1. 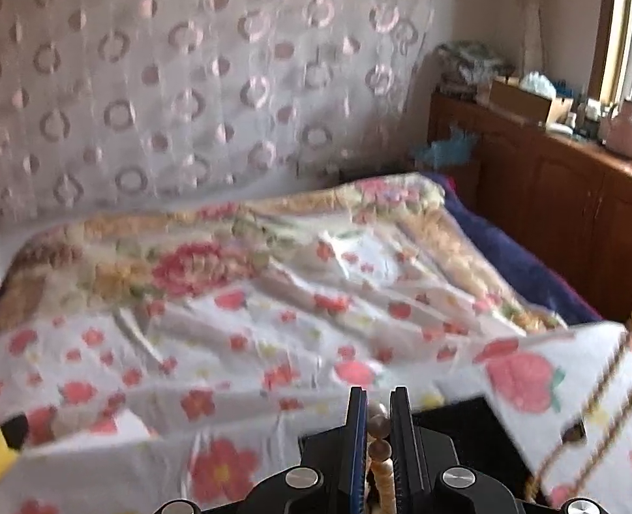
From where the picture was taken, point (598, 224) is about 120 cm away.
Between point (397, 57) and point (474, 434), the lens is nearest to point (474, 434).
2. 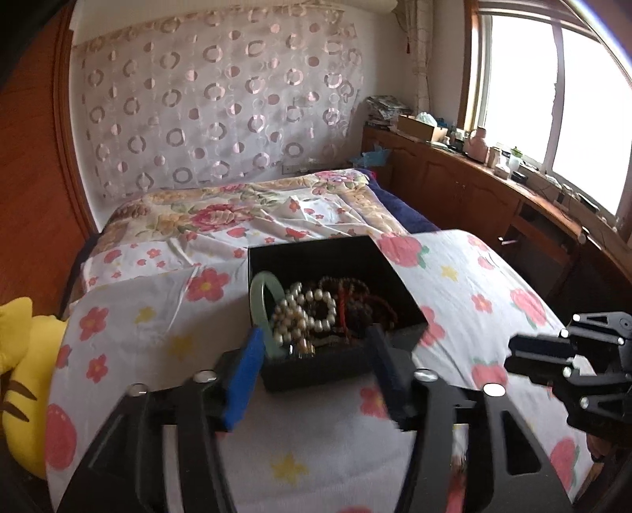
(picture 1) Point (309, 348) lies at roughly 73 cm from the camera.
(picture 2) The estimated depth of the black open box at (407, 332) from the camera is 16 cm.
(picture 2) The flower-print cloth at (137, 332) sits 21 cm from the camera.
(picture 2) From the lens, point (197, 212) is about 96 cm away.
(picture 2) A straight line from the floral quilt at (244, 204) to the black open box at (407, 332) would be 101 cm long.
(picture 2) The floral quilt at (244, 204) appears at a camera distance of 103 cm.
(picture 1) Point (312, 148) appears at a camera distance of 200 cm.
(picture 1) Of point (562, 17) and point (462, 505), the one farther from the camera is point (562, 17).
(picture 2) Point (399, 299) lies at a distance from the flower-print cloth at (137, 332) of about 27 cm.
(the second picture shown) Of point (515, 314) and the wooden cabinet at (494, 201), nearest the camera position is point (515, 314).
